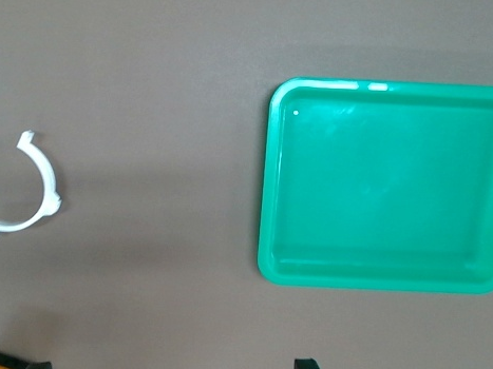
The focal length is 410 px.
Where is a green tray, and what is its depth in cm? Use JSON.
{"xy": [396, 180], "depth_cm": 53.3}
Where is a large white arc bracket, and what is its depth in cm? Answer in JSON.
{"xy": [52, 201], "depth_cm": 53.1}
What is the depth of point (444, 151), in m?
0.52
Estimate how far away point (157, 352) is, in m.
0.60
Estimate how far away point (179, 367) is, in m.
0.60
